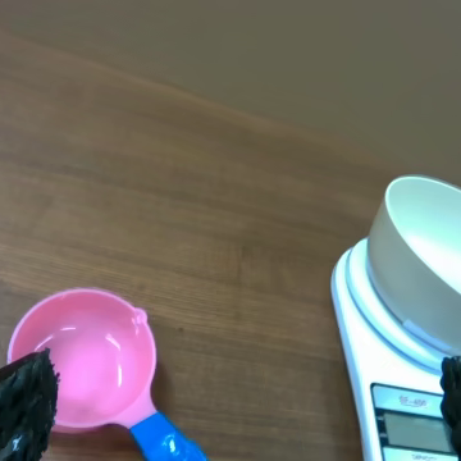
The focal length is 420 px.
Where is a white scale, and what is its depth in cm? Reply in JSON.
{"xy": [392, 359], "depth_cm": 30.9}
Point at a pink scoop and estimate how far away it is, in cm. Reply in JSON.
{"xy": [82, 322], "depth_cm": 24.1}
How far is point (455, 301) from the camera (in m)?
0.263
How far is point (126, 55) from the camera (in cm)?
54.0
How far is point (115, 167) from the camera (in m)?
0.396
